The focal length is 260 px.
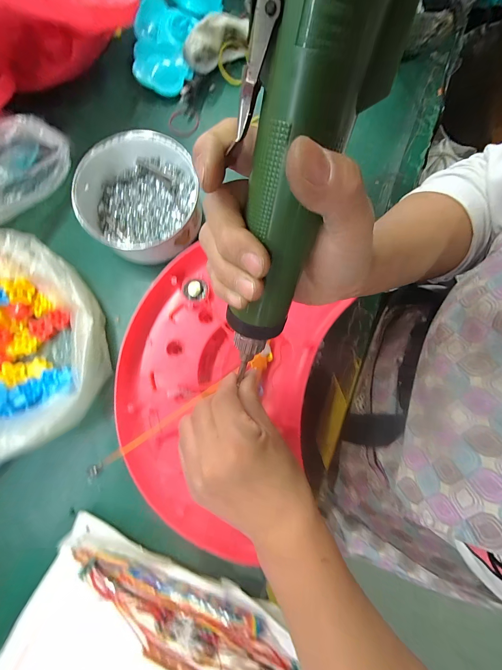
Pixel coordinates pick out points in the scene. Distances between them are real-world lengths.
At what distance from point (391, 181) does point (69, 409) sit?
0.490m

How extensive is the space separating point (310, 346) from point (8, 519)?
0.418 m

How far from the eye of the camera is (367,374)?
31.7 cm

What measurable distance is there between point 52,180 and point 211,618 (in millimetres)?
529

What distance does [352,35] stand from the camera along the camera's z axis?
93mm

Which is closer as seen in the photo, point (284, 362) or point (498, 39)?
point (284, 362)

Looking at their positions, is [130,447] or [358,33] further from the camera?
[130,447]

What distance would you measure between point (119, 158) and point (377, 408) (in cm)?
42.4

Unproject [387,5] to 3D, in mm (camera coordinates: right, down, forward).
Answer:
(46, -111, 89)

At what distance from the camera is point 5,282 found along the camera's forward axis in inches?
11.92

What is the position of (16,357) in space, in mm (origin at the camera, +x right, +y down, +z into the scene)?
(-277, 26, 312)

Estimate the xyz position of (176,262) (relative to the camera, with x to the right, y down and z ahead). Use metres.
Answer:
(-0.083, -0.081, 0.296)

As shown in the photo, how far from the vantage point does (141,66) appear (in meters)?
0.361

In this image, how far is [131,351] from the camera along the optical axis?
299mm

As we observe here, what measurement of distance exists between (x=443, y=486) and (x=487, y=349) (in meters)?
0.093

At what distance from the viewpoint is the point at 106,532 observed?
0.286m

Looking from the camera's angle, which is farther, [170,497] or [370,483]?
[370,483]

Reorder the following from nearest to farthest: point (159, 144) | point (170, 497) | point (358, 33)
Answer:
point (358, 33) → point (170, 497) → point (159, 144)

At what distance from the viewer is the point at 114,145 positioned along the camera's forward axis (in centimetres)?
31.5

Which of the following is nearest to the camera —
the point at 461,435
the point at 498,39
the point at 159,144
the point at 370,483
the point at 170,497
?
the point at 461,435

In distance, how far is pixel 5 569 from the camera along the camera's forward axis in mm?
308

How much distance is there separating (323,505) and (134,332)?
33.5 centimetres

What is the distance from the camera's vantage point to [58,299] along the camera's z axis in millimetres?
311
